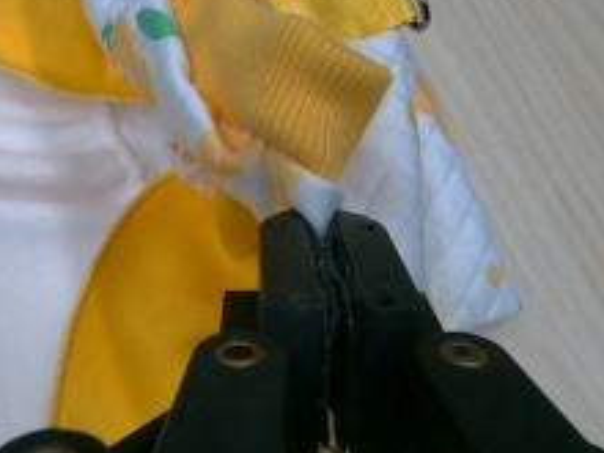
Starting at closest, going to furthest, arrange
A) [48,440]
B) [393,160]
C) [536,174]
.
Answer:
[48,440] → [393,160] → [536,174]

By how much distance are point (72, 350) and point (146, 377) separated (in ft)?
0.077

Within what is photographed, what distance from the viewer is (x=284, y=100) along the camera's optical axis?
8.9 cm

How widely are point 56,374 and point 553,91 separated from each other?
203 mm

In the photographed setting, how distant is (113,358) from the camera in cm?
16.8

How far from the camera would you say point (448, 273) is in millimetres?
181

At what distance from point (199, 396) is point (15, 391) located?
129 mm

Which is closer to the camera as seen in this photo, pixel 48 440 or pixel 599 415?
pixel 48 440

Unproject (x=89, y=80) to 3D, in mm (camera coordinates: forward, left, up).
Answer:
(187, 69, 47)

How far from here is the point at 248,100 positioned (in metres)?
0.091

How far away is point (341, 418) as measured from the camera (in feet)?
0.264

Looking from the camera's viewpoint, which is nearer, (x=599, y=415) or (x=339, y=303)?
(x=339, y=303)

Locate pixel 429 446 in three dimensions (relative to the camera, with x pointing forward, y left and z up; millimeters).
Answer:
(68, -14, -25)

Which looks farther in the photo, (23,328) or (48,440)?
(23,328)

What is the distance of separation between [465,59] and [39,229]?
16.5cm

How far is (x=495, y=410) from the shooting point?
0.061 metres

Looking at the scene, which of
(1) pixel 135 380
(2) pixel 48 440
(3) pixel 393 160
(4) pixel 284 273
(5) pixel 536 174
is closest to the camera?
(2) pixel 48 440

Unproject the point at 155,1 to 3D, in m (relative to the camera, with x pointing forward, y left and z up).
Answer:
(0.102, 0.026, 0.039)

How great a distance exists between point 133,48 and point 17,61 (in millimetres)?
99

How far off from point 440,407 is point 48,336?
0.140 meters

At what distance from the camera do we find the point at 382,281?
0.261 feet

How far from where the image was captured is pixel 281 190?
93 mm

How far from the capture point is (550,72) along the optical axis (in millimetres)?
236
